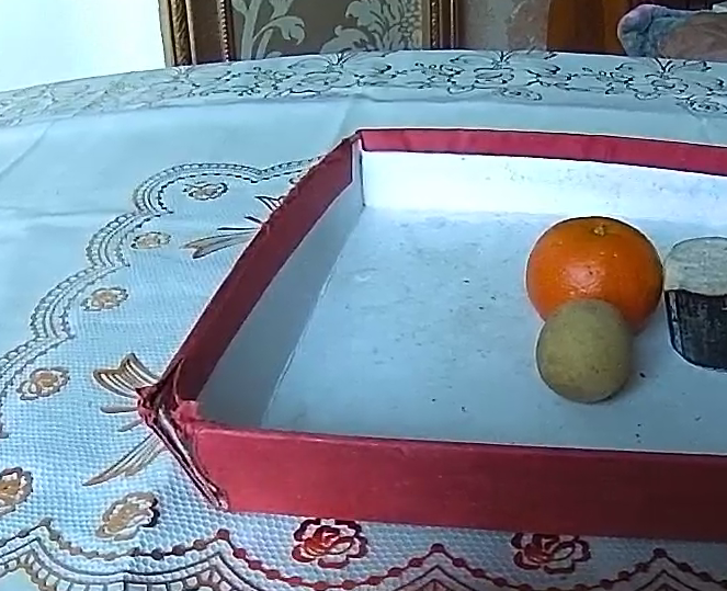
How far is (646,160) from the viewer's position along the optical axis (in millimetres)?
322

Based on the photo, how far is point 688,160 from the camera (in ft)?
1.044

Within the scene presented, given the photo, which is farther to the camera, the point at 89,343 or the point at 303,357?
the point at 89,343

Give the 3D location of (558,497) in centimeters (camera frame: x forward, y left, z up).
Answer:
(17.4, -4.3, -4.4)

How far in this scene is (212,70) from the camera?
24.60 inches

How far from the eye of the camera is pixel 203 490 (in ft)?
0.639

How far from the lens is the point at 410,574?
180 millimetres

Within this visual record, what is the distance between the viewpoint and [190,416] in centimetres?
18.0

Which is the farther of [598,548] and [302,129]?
[302,129]

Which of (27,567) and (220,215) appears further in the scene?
(220,215)

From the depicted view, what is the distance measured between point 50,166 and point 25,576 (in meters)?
0.321

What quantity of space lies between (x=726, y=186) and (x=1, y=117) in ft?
1.694

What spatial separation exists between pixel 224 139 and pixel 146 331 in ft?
0.656

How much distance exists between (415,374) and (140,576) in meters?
0.102

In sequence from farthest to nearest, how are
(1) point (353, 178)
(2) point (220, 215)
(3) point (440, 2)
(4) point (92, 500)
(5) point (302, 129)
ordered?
(3) point (440, 2)
(5) point (302, 129)
(2) point (220, 215)
(1) point (353, 178)
(4) point (92, 500)

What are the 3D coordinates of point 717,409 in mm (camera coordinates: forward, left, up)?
(221, -102, -31)

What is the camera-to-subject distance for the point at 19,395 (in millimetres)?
256

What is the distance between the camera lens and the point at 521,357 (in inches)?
9.85

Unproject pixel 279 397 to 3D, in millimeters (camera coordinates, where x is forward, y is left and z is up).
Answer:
(240, 25, -29)

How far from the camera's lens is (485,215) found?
1.107ft

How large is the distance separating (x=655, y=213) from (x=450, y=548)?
198 millimetres

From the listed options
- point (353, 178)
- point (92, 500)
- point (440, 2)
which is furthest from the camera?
point (440, 2)

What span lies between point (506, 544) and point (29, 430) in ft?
0.490
